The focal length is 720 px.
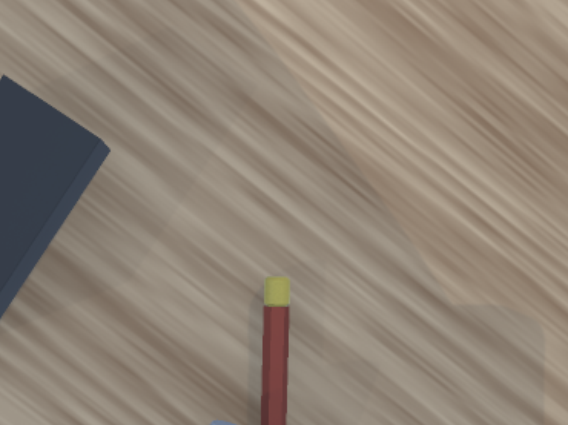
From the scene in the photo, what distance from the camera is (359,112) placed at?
0.250 meters

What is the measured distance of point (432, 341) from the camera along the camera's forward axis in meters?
0.250

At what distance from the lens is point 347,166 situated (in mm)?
249

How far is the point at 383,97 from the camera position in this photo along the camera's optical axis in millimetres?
251

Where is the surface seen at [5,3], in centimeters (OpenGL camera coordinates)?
(-9.0, 6.8, -23.6)

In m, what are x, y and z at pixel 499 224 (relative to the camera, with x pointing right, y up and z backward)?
(0.074, -0.005, -0.255)

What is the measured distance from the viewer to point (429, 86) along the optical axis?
25.3cm

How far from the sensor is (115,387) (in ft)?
0.773

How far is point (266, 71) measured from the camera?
0.808 feet

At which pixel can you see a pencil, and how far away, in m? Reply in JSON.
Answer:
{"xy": [274, 413], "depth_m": 0.234}

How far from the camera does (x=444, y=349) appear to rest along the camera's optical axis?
25.1 centimetres
